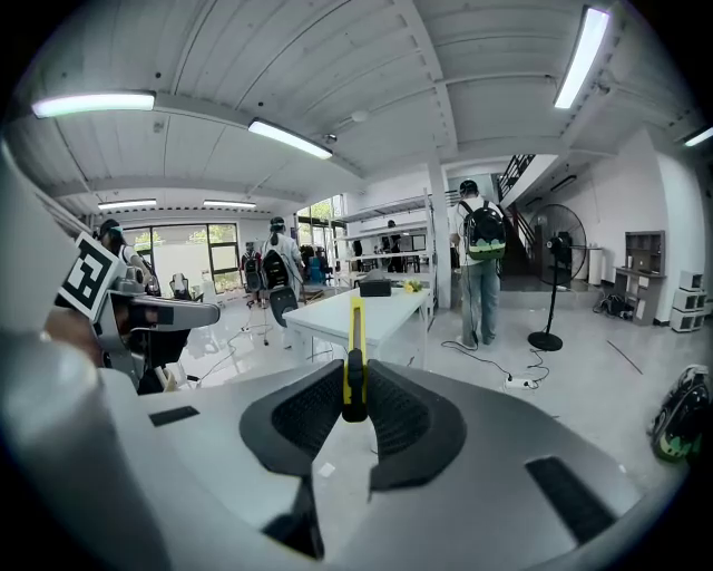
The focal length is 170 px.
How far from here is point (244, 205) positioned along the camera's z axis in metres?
3.418

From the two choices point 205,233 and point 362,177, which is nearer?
point 362,177

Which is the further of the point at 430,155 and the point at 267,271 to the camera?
the point at 430,155

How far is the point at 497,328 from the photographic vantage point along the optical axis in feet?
5.942

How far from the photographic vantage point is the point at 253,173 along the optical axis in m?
2.688

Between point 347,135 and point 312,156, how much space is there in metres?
0.801

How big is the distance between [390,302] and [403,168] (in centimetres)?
305.7

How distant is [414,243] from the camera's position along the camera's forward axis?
4550 millimetres

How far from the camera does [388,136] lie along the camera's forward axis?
7.071 ft

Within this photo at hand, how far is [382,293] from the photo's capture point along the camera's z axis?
3.537ft

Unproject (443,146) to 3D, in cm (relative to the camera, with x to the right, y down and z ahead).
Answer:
(149.5, -238.4, 229.4)

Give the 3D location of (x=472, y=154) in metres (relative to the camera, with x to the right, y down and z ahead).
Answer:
(1.926, -2.162, 2.108)

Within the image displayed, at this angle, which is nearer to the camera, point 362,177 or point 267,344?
point 267,344

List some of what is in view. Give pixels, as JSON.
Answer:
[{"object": "utility knife", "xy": [354, 355]}]

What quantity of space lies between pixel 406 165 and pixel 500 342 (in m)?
3.258

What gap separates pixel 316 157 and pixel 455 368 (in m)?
3.688

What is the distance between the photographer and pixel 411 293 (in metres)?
1.068

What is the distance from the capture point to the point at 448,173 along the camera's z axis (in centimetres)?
738.4
